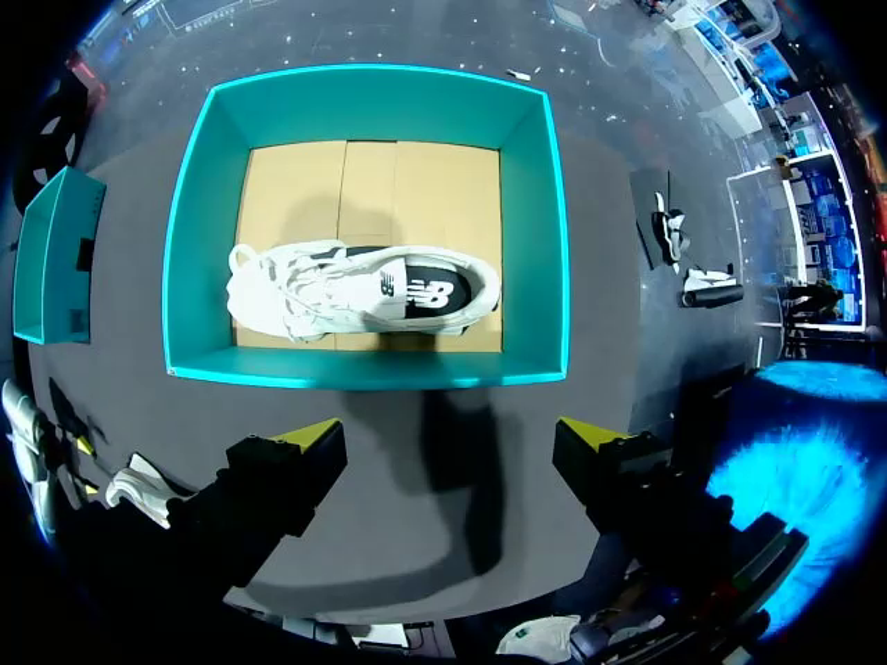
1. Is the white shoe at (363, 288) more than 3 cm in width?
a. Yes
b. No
a
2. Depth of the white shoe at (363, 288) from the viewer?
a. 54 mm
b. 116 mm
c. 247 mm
c
